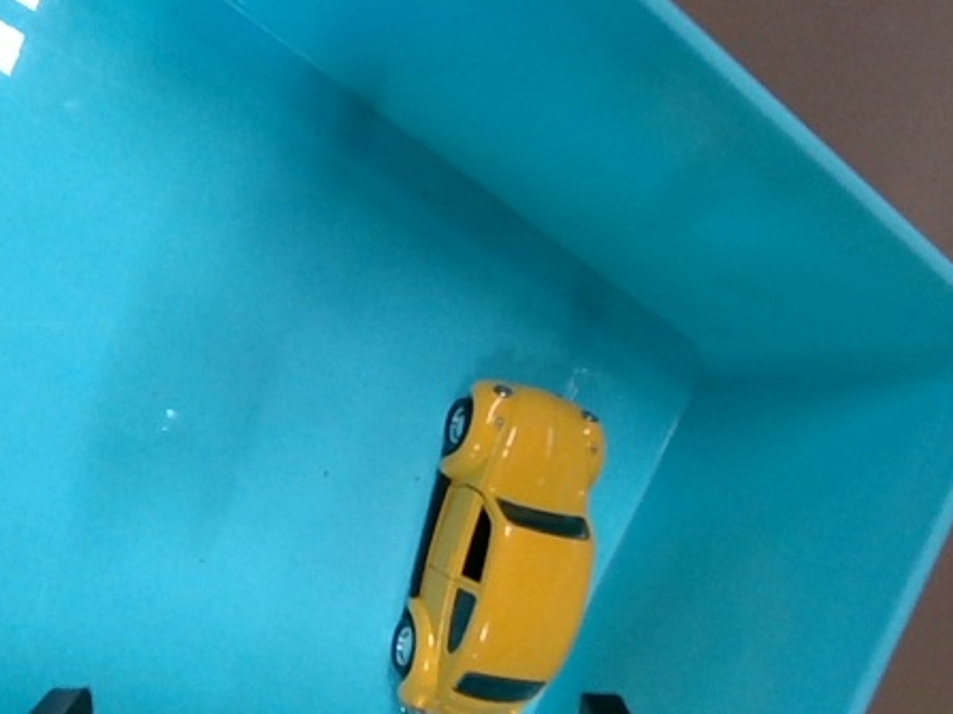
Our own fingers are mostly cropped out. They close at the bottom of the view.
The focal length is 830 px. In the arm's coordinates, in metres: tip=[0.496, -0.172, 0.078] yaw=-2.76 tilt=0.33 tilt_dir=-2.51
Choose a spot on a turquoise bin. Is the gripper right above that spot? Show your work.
Turquoise bin: pixel (135, 212)
Spot straight below the gripper: (271, 604)
Error right in the image ≈ -0.037 m
Error up in the image ≈ 0.113 m
Image right, in the arm's axes = (cos(yaw), sin(yaw)) = (cos(-2.76), sin(-2.76)) = (-0.928, -0.372)
Image up, in the arm's axes = (-sin(yaw), cos(yaw)) = (0.372, -0.928)
Move = error right · image right + error up · image up = -0.037 · (-0.928, -0.372) + 0.113 · (0.372, -0.928) = (0.076, -0.091) m
Goal = tip + move = (0.496, -0.172) + (0.076, -0.091) = (0.572, -0.263) m
Length of the move = √(0.076² + (-0.091)²) = 0.119 m
Lined up (within 0.02 m)? 0.119 ≥ 0.02, so no
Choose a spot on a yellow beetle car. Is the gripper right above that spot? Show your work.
Yellow beetle car: pixel (487, 631)
Spot straight below the gripper: (271, 604)
Error right in the image ≈ 0.054 m
Error up in the image ≈ -0.005 m
Image right, in the arm's axes = (cos(yaw), sin(yaw)) = (cos(-2.76), sin(-2.76)) = (-0.928, -0.372)
Image up, in the arm's axes = (-sin(yaw), cos(yaw)) = (0.372, -0.928)
Move = error right · image right + error up · image up = 0.054 · (-0.928, -0.372) + (-0.005) · (0.372, -0.928) = (-0.052, -0.015) m
Goal = tip + move = (0.496, -0.172) + (-0.052, -0.015) = (0.444, -0.187) m
Length of the move = √((-0.052)² + (-0.015)²) = 0.054 m
Lined up (within 0.02 m)? 0.054 ≥ 0.02, so no
